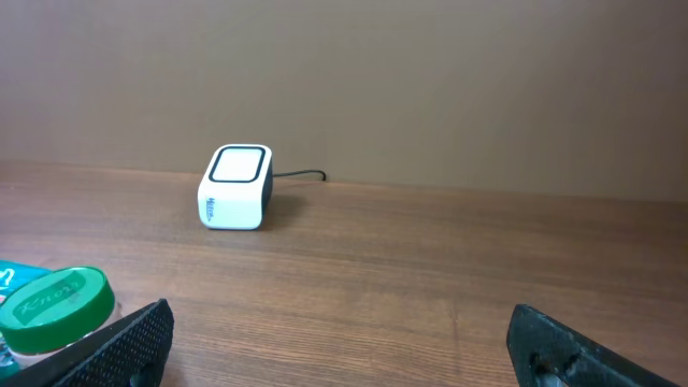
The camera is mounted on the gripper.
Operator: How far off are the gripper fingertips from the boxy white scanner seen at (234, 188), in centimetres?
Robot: Estimated at 41.2 cm.
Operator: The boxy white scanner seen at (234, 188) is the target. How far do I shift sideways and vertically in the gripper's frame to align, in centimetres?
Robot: It's 14.8 cm to the left and 12.3 cm down in the gripper's frame.
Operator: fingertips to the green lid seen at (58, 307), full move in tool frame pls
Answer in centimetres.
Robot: Measured from the fingertips in the gripper's own frame, the green lid seen at (58, 307) lies 19.7 cm to the left, 10.2 cm down and 11.2 cm forward.
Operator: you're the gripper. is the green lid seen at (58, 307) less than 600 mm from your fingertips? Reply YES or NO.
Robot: YES.
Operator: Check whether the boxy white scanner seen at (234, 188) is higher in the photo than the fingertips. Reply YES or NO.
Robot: YES.
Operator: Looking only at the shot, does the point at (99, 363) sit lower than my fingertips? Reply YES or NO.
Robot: YES.
